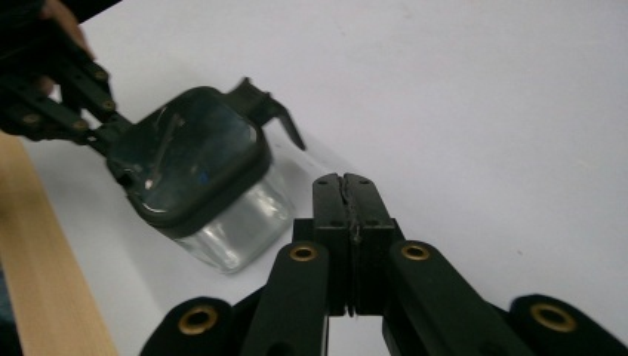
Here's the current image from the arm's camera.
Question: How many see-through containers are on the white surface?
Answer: There is one see-through container.

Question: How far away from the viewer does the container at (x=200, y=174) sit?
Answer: The container at (x=200, y=174) appears at a camera distance of 163 millimetres.

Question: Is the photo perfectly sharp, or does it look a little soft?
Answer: The photo looks a little soft and blurry.

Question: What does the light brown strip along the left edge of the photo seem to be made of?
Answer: Wood

